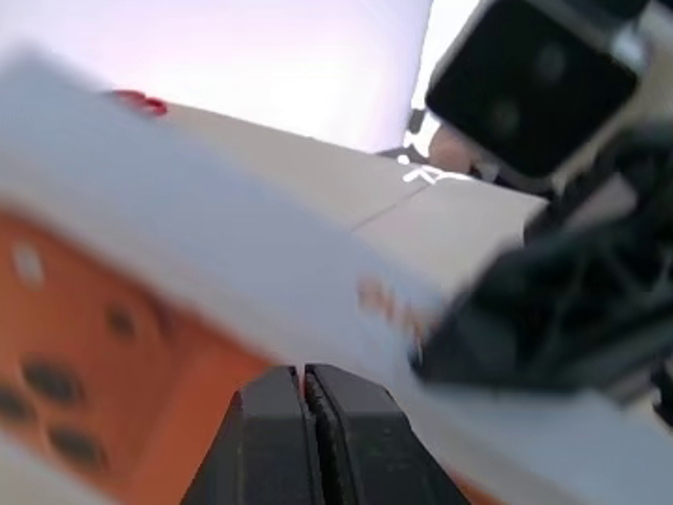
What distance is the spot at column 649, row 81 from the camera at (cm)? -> 19.7cm
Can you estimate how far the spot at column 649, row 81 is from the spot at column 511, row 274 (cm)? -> 8.9cm
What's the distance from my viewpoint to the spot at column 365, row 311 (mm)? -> 144mm
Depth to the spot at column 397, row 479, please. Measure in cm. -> 6.8cm
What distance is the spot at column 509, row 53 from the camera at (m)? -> 0.196m
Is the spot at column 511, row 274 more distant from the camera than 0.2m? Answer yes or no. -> no
